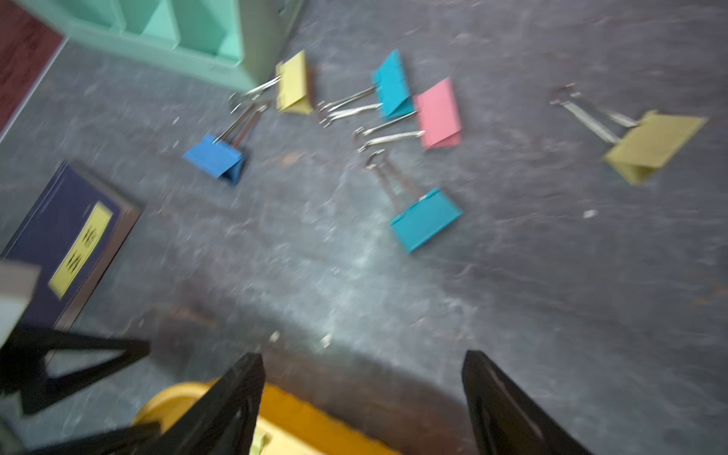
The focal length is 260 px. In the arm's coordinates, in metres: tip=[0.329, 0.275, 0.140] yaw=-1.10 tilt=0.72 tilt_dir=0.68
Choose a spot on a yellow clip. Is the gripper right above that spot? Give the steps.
Yellow clip: pixel (294, 101)
Going straight down, the gripper lands at: (388, 325)
Gap right in the picture ≈ -0.088 m
Gap up in the picture ≈ 0.201 m
Picture right, in the arm's axes = (cos(yaw), sin(yaw)) = (cos(-1.10), sin(-1.10)) = (0.454, -0.891)
Picture up, in the arm's axes = (-sin(yaw), cos(yaw)) = (0.891, 0.454)
Move = gap right * picture right + gap up * picture up = -0.088 * (0.454, -0.891) + 0.201 * (0.891, 0.454) = (0.139, 0.170) m
Goal = tip + move = (0.329, 0.275) + (0.139, 0.170) = (0.468, 0.445) m
Distance to move = sqrt(0.139^2 + 0.170^2) = 0.220 m
Lined up (within 0.02 m)? 0.220 >= 0.02, so no
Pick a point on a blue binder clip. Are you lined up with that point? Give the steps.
Blue binder clip: pixel (418, 223)
Going straight down, the gripper lands at: (388, 325)
Gap right in the picture ≈ 0.029 m
Gap up in the picture ≈ 0.079 m
Picture right, in the arm's axes = (cos(yaw), sin(yaw)) = (cos(-1.10), sin(-1.10)) = (0.454, -0.891)
Picture up, in the arm's axes = (-sin(yaw), cos(yaw)) = (0.891, 0.454)
Move = gap right * picture right + gap up * picture up = 0.029 * (0.454, -0.891) + 0.079 * (0.891, 0.454) = (0.084, 0.010) m
Goal = tip + move = (0.329, 0.275) + (0.084, 0.010) = (0.413, 0.285) m
Distance to move = sqrt(0.084^2 + 0.010^2) = 0.085 m
Lined up (within 0.02 m)? 0.085 >= 0.02, so no
